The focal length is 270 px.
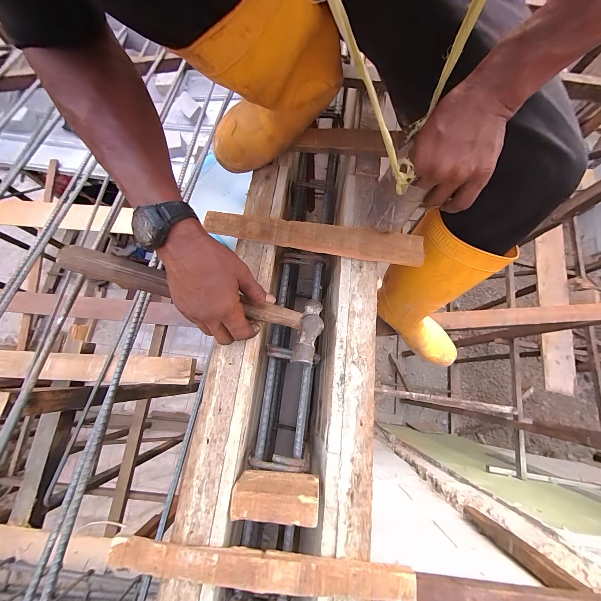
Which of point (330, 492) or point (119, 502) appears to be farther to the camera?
point (119, 502)

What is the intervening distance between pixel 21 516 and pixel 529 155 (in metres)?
1.234

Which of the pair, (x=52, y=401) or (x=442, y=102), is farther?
(x=52, y=401)

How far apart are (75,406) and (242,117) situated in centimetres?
79.1

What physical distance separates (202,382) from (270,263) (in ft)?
0.923

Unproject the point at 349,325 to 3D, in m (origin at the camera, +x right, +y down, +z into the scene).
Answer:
(0.072, 0.036, 0.398)

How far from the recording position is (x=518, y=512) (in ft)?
3.750

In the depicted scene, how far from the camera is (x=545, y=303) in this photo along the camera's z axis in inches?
72.58

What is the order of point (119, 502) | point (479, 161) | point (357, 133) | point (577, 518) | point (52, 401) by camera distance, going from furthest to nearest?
point (119, 502)
point (577, 518)
point (52, 401)
point (357, 133)
point (479, 161)

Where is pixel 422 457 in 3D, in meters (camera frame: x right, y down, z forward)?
(0.843, 1.086, 1.878)

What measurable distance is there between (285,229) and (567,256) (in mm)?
2546

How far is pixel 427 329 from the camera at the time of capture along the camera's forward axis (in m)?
0.686

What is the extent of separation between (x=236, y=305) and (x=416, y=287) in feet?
1.262

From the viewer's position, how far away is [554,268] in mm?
1954

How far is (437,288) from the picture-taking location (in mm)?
515

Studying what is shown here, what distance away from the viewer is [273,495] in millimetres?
318

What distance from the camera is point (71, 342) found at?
0.789 metres

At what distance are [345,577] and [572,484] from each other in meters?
2.133

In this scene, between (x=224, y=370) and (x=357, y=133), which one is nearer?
(x=224, y=370)

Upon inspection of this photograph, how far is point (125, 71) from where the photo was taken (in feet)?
0.914

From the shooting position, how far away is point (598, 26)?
8.10 inches

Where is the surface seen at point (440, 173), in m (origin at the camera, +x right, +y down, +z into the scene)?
(0.143, -0.129, 0.277)

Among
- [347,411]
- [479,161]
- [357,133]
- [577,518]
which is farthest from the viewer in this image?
[577,518]
